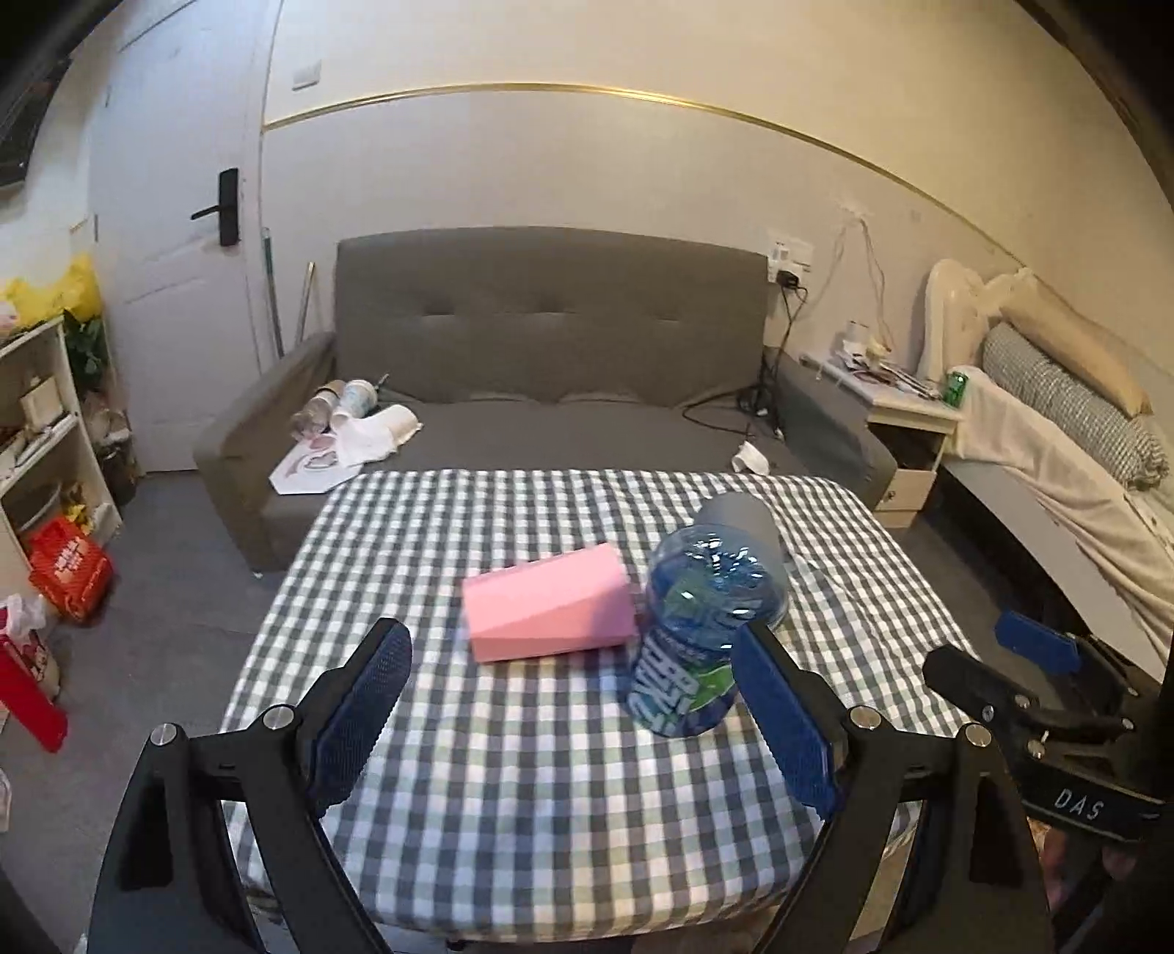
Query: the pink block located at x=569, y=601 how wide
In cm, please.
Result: Looks like 5.6 cm.
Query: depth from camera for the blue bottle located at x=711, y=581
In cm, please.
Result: Depth: 19.2 cm.
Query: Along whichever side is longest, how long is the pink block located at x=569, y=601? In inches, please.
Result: Around 3.7 in long.
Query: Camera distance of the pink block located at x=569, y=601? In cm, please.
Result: I'd say 25.0 cm.
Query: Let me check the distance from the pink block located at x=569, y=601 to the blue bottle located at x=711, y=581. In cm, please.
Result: The distance is about 8.8 cm.
